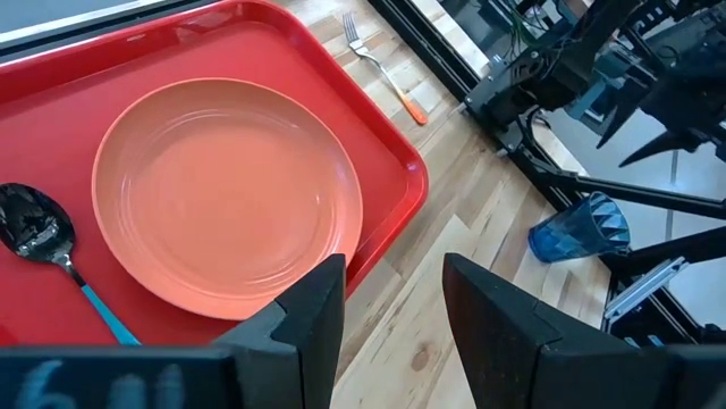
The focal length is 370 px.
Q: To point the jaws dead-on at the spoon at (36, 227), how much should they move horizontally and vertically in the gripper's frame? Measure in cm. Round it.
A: Go 26 cm left and 5 cm down.
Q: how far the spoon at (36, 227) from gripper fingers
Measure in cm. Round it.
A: I estimate 30 cm.
